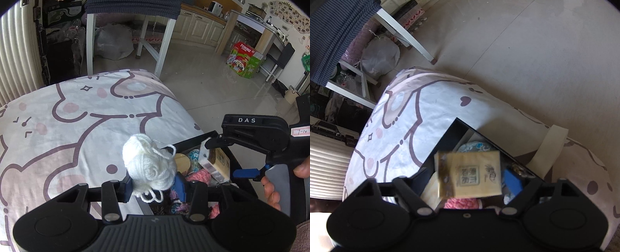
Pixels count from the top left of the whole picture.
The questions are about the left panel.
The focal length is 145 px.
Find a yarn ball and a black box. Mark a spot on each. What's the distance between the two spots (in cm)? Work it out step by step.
Yarn ball: pixel (150, 171), depth ≈ 12.9 cm
Black box: pixel (195, 139), depth ≈ 28.3 cm
Gap across the image ≈ 9.2 cm
Depth gap = 28.3 - 12.9 = 15.4 cm
Straight-line distance = sqrt(gap across the image^2 + depth gap^2) = sqrt(9.2^2 + 15.4^2) = 17.9 cm
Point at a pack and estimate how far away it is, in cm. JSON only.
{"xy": [215, 164], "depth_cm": 21.7}
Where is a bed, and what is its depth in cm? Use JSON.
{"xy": [77, 120], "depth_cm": 31.5}
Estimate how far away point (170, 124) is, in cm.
37.0
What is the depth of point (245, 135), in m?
0.148
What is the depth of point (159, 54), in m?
0.614
